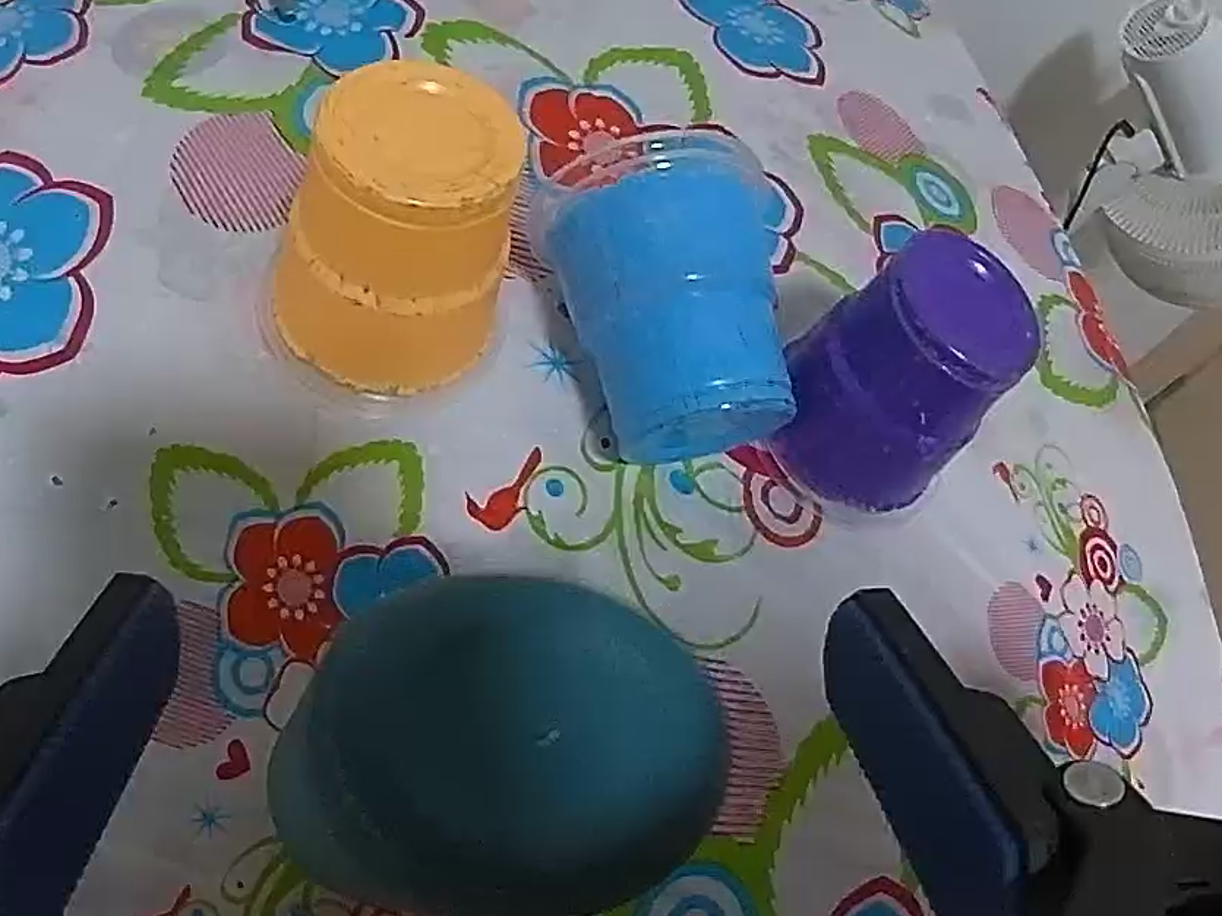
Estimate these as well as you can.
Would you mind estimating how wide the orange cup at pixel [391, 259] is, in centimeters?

5.6 centimeters.

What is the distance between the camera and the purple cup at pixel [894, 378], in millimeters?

239 millimeters.

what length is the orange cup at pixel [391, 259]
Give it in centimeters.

9.1 centimeters.

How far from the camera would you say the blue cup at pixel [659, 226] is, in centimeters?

24.7 centimeters.

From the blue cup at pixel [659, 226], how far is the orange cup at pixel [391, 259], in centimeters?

7.7 centimeters.

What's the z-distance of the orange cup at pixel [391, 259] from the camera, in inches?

8.6 inches.

